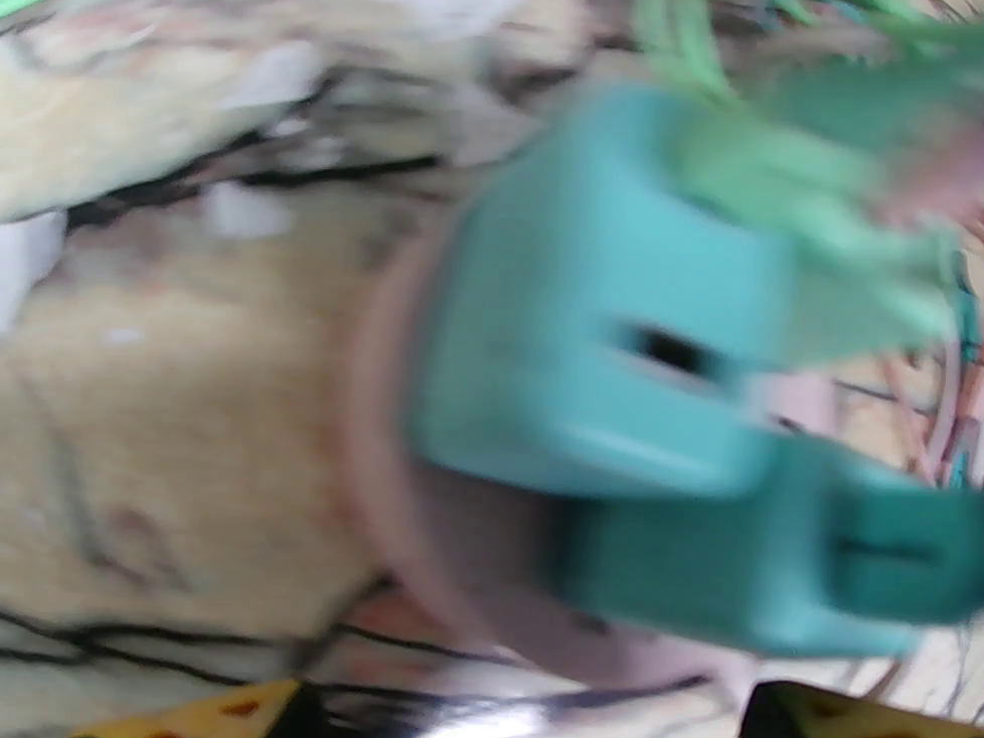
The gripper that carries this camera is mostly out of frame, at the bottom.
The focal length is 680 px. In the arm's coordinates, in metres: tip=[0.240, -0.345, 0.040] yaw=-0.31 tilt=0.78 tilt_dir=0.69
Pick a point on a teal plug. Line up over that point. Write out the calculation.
Teal plug: pixel (596, 343)
Going straight down, the gripper lands at: (423, 652)
Error right in the image ≈ -0.013 m, after correcting for the viewing angle (in raw pixels, the point is right of the landing spot)
Error up in the image ≈ 0.043 m
Image right, in the arm's axes = (cos(yaw), sin(yaw)) = (cos(-0.31), sin(-0.31)) = (0.952, -0.305)
Image up, in the arm's axes = (-sin(yaw), cos(yaw)) = (0.305, 0.952)
Move = error right × image right + error up × image up = -0.013 × (0.952, -0.305) + 0.043 × (0.305, 0.952) = (0.001, 0.045) m
Target = tip + move = (0.240, -0.345) + (0.001, 0.045) = (0.241, -0.300) m
Distance to move = √(0.001² + 0.045²) = 0.045 m
Already lined up (within 0.02 m)? 0.045 ≥ 0.02, so no
